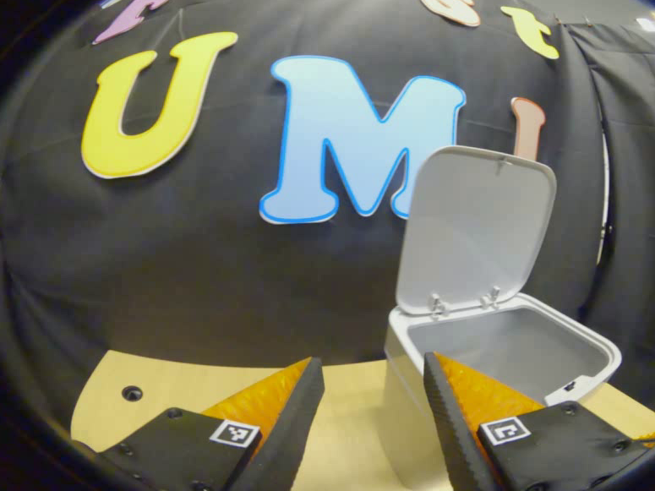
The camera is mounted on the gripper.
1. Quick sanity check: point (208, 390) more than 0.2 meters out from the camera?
Yes.
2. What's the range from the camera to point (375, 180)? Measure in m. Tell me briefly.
The camera is 0.447 meters from point (375, 180).
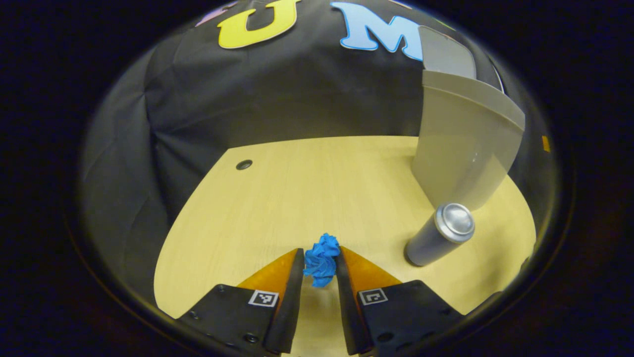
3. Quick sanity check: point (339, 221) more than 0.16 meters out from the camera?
Yes.
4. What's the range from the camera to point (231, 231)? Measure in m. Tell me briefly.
The camera is 0.267 meters from point (231, 231).
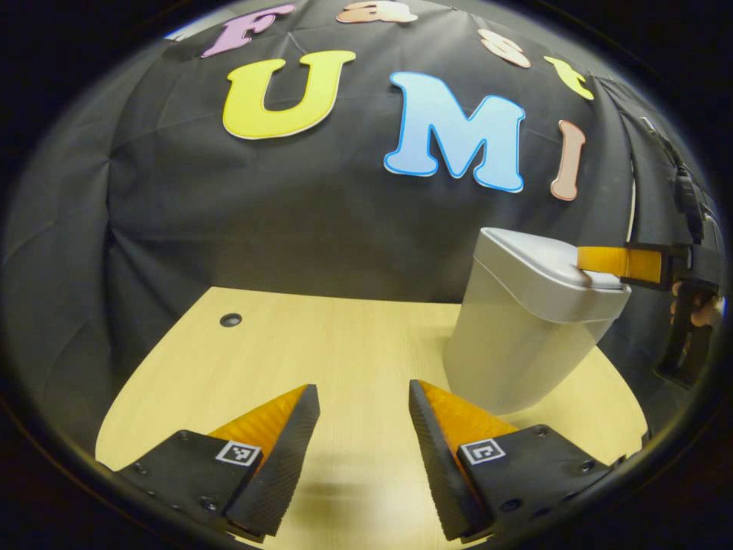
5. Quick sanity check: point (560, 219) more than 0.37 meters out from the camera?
Yes.
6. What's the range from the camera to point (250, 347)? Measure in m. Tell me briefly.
The camera is 0.441 meters from point (250, 347).
